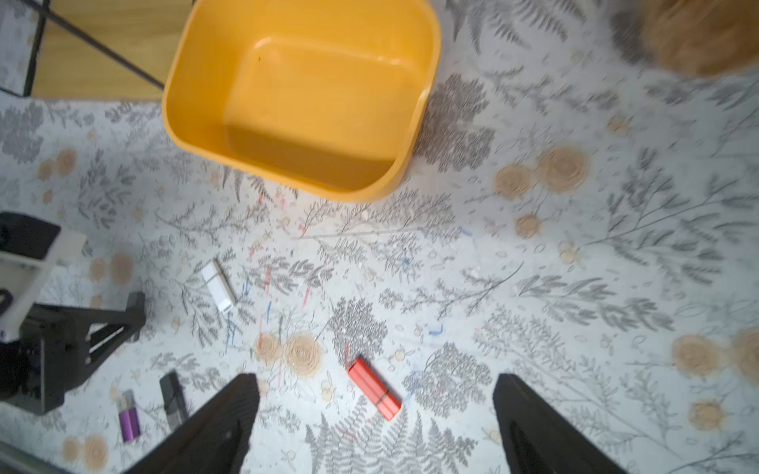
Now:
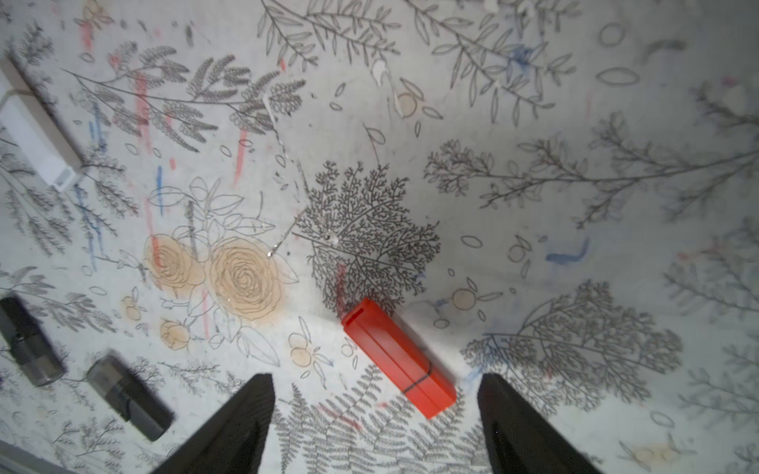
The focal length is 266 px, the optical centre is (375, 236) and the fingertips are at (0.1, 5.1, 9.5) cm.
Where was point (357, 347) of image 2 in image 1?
[354, 384]
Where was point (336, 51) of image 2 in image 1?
[345, 259]
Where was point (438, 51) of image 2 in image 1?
[379, 259]
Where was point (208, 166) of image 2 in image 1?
[292, 300]
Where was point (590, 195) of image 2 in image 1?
[438, 307]
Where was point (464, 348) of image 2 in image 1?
[403, 381]
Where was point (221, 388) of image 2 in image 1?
[281, 421]
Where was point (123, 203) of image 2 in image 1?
[249, 318]
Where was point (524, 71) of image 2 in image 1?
[408, 265]
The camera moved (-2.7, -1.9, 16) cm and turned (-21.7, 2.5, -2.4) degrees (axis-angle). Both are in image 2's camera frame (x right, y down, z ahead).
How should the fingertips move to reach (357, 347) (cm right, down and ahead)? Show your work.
In image 1: (354, 384)
Lens distortion: small, but non-square pixels can throw off triangulation
Depth by eye: about 12.3 cm
Right of the camera: about -0.8 cm
Down from the camera: about 4.8 cm
From the fingertips = (right, down, depth) - fingertips = (-0.8, 4.8, 12.3) - (0.1, 5.1, 9.5) = (-0.9, -0.3, 2.8) cm
Between the fingers? no
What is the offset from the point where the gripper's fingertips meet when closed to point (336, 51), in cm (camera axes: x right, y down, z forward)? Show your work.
In image 1: (345, 259)
Lens distortion: small, but non-square pixels can throw off triangulation
Depth by eye: about 9.5 cm
Right of the camera: about -1.4 cm
Down from the camera: about -6.1 cm
From the fingertips = (right, down, depth) - fingertips = (-1.4, -6.1, 9.5) - (0.1, 5.1, 9.5) = (-1.5, -11.2, 0.0) cm
Between the fingers? no
